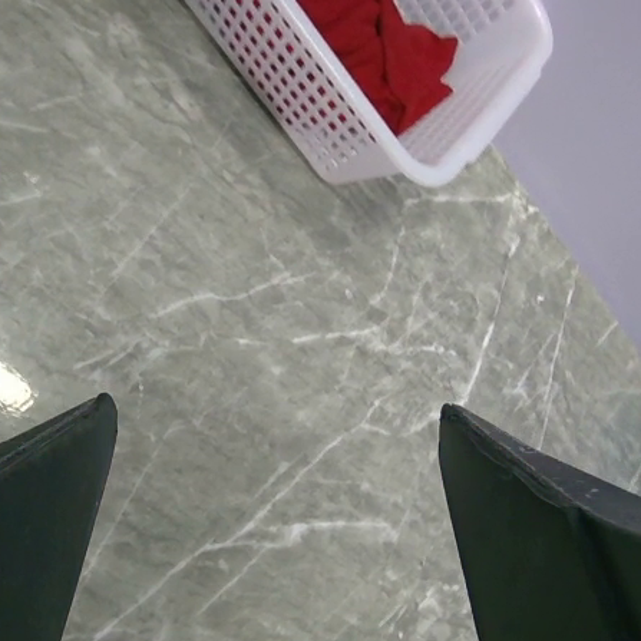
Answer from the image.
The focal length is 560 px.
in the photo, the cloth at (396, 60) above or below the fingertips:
Above.
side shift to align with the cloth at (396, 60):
Right: 8.1 centimeters.
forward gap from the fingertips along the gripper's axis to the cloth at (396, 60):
38.5 centimeters.
